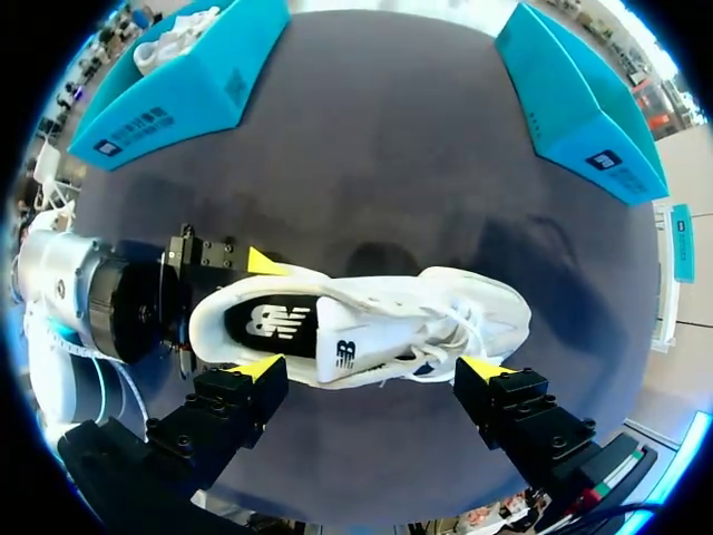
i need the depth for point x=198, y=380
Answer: approx. 0.060 meters
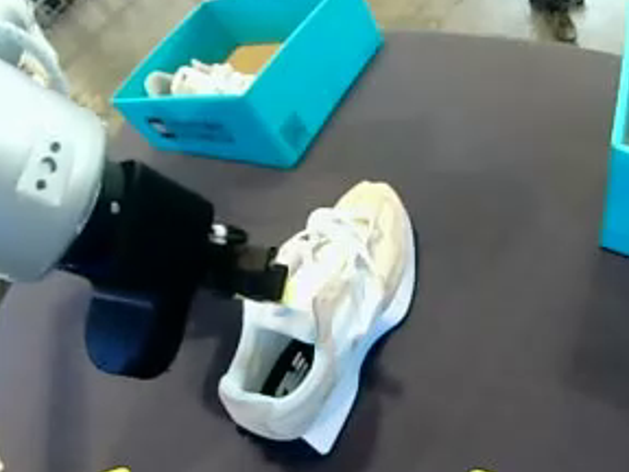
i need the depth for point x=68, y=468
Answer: approx. 0.521 meters
